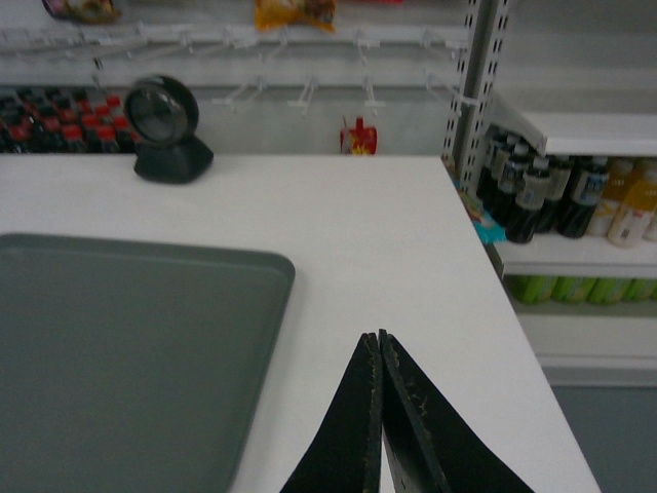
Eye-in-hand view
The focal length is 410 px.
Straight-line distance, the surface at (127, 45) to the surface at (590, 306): 1368mm.
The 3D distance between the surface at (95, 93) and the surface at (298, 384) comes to 1003mm.
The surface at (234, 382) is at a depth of 308mm.
